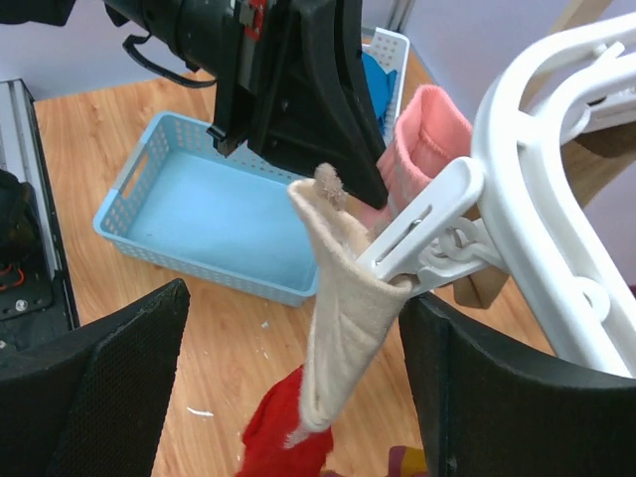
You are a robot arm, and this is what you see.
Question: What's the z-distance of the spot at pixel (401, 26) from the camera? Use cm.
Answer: 90 cm or so.

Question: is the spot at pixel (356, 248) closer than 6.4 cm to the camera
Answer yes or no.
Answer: no

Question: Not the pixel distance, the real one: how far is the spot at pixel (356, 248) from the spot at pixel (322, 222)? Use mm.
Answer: I get 14 mm.

